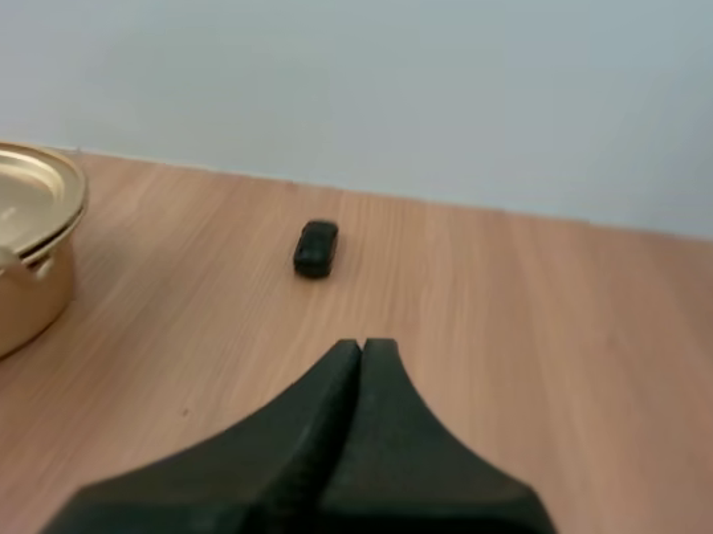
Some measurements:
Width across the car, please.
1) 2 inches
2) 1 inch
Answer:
2
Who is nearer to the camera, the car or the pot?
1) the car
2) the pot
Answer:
2
